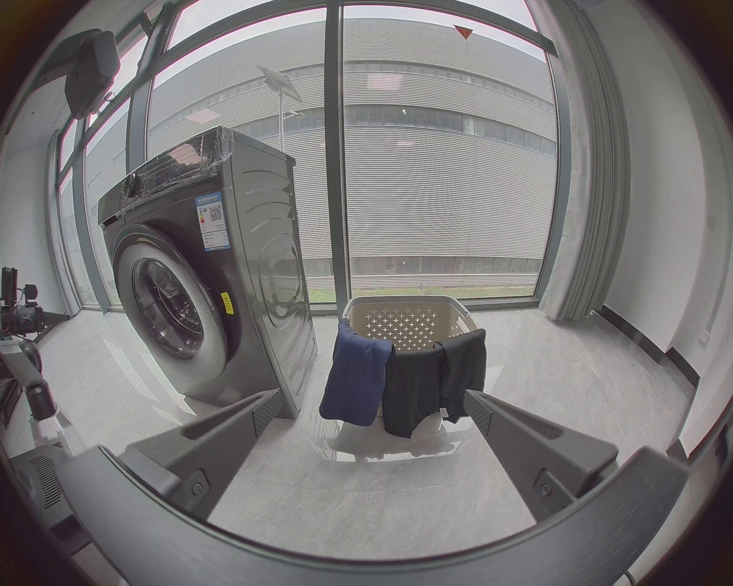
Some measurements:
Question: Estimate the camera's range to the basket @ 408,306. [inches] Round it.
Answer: 27 in.

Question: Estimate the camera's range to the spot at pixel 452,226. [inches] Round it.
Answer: 43 in.

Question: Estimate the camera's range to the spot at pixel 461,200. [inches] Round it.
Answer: 40 in.

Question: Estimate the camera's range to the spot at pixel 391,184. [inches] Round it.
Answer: 39 in.

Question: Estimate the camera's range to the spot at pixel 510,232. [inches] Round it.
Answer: 43 in.

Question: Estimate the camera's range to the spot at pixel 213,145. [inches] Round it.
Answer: 10 in.

